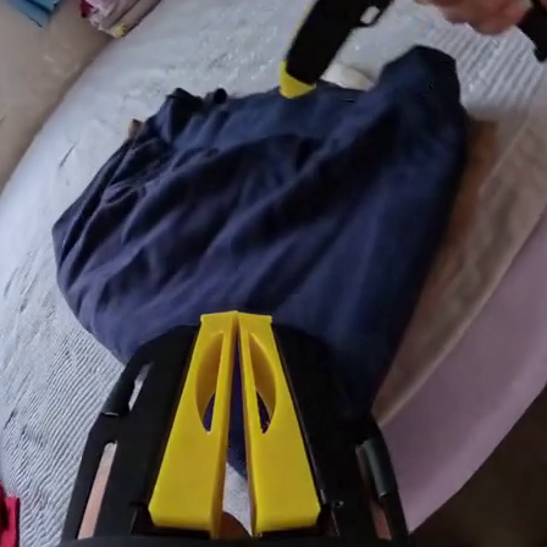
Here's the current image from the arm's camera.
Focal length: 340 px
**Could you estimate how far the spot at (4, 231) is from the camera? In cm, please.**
104.7 cm

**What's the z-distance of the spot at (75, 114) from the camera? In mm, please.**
1097 mm

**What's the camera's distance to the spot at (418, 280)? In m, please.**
0.188 m

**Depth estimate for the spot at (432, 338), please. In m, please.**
0.185 m

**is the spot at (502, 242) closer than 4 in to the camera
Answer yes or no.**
No

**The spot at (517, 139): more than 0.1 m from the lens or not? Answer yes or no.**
Yes

